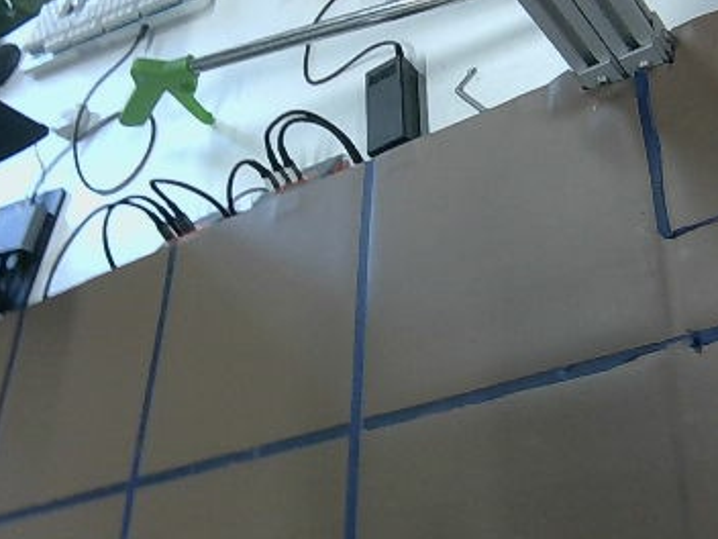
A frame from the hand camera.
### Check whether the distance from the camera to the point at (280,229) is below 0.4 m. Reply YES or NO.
NO.

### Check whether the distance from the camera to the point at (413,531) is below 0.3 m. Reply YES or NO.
NO.

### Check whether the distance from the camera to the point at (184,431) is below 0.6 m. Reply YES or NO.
NO.

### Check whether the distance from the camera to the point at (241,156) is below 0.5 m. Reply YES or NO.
NO.

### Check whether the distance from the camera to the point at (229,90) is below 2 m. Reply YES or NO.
YES.

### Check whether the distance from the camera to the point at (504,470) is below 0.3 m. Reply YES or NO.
NO.

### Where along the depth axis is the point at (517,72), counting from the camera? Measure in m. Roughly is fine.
0.84

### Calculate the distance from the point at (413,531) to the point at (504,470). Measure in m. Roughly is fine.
0.07

